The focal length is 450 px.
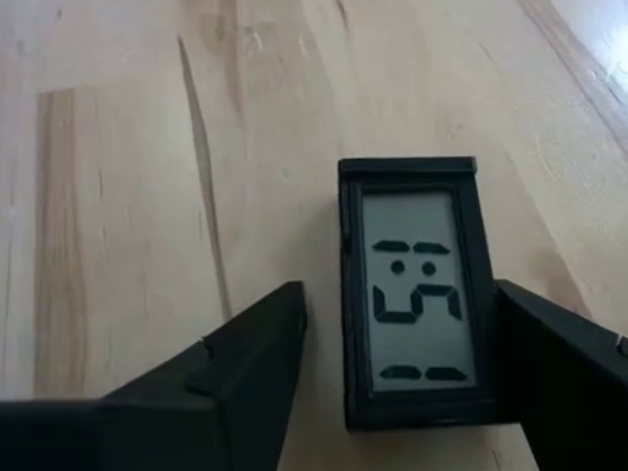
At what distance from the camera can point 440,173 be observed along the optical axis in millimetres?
103

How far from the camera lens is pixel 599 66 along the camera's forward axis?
0.471 feet

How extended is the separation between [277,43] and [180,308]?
0.297 feet

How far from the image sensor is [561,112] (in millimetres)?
136

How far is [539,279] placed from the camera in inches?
4.53

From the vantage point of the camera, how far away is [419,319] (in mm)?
92

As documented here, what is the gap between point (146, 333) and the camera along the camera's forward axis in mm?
115

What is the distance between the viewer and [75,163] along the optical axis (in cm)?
13.7

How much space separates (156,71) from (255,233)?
6.6 cm

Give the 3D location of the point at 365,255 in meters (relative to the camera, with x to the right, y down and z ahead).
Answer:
(0.011, 0.004, 0.098)

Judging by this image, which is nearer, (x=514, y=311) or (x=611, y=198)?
(x=514, y=311)

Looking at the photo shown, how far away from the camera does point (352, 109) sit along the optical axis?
0.14 m

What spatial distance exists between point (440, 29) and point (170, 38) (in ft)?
0.30

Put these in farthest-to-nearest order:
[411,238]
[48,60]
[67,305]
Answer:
1. [48,60]
2. [67,305]
3. [411,238]

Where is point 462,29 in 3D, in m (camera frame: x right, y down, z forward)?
(0.052, -0.071, 0.151)

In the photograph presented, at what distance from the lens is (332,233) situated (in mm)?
123

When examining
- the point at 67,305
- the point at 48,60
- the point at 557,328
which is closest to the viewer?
the point at 557,328

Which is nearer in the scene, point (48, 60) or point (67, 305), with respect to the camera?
point (67, 305)

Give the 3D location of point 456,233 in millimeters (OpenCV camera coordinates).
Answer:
(32, 0, 100)

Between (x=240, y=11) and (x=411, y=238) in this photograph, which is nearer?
(x=411, y=238)

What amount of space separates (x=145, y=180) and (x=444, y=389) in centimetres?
9.7

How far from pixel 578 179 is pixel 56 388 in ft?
0.48
